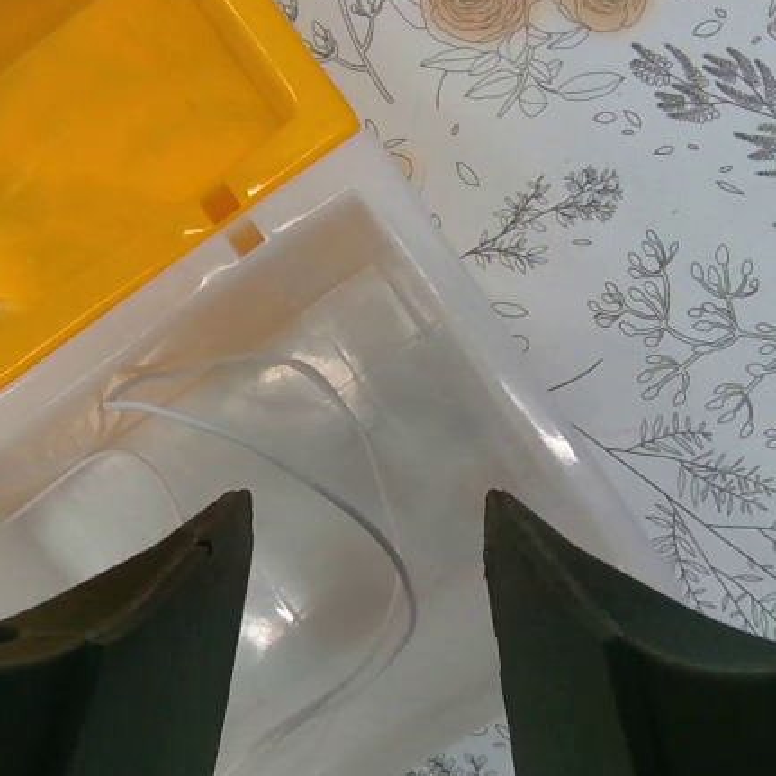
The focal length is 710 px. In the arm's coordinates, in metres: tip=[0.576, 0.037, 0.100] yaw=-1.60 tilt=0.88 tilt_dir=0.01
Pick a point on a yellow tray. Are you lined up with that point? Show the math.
Yellow tray: at (18, 141)
Going straight down, the gripper lands at: (381, 477)
Gap right in the picture ~ -0.119 m
Gap up in the picture ~ 0.110 m
Picture right, in the arm's axes = (cos(yaw), sin(yaw)) = (cos(-1.60), sin(-1.60)) = (-0.029, -1.000)
Picture up, in the arm's axes = (-sin(yaw), cos(yaw)) = (1.000, -0.029)
Move = gap right * picture right + gap up * picture up = -0.119 * (-0.029, -1.000) + 0.110 * (1.000, -0.029) = (0.113, 0.116) m
Goal = tip + move = (0.576, 0.037) + (0.113, 0.116) = (0.689, 0.153) m
Distance to move = sqrt(0.113**2 + 0.116**2) = 0.162 m
Lined up (within 0.02 m)? 0.162 >= 0.02, so no
